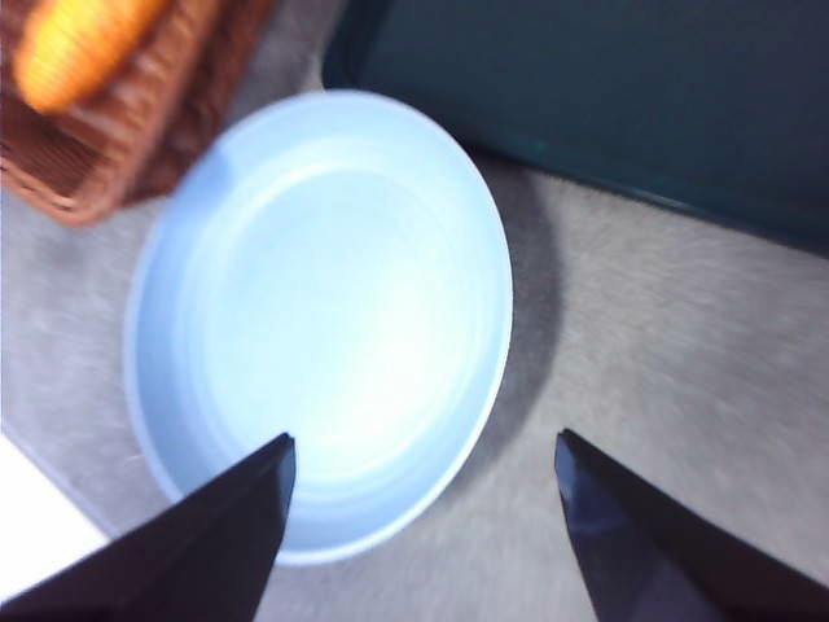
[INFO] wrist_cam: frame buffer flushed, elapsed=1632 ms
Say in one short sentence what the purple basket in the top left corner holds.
The basket is brown, not purple, and it holds an orange, elongated item.
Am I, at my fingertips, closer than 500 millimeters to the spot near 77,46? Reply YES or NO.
YES
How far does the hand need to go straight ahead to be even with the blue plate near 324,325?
147 millimeters
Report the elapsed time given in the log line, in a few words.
1632 ms
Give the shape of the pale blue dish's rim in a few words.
Round, slightly oval in view
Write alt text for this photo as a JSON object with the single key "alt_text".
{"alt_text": "A light blue dish on a grey surface, next to a brown basket and a dark tray, with two dark gripper fingers in the foreground."}
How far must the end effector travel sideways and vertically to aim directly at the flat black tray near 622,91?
Right by 75 millimeters, up by 69 millimeters
